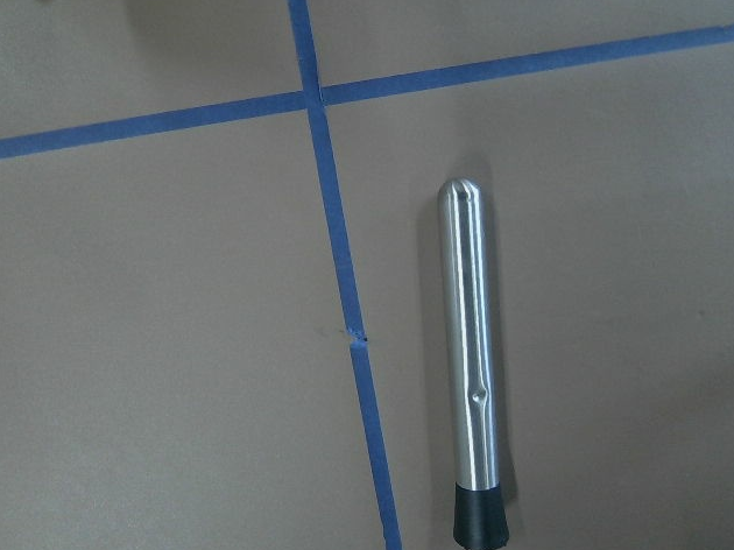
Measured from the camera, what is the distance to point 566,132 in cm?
30.5

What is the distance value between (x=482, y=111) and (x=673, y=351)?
0.18 m

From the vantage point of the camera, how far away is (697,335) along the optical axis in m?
0.33

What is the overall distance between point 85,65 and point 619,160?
0.30 meters

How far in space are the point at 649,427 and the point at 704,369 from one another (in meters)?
0.05

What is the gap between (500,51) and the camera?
0.976ft

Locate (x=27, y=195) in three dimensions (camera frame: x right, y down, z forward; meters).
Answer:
(-0.182, -0.043, 0.291)

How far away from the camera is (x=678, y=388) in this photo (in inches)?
12.96

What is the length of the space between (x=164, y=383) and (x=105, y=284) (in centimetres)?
6.4

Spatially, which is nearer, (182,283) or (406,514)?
(182,283)

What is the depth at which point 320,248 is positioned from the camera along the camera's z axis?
0.30m

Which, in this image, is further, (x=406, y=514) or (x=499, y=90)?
(x=406, y=514)

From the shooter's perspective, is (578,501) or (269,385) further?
(578,501)

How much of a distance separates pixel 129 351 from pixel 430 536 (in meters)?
0.21

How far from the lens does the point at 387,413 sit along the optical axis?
31.9 cm

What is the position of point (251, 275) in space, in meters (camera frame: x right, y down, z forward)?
(-0.065, 0.000, 0.304)

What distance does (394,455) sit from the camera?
1.058ft

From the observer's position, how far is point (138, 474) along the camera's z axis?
0.31m

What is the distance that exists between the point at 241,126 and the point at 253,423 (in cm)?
16.8

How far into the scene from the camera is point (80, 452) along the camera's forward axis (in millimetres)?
310

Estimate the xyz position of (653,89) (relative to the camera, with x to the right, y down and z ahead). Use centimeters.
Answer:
(16.2, -10.5, 30.5)
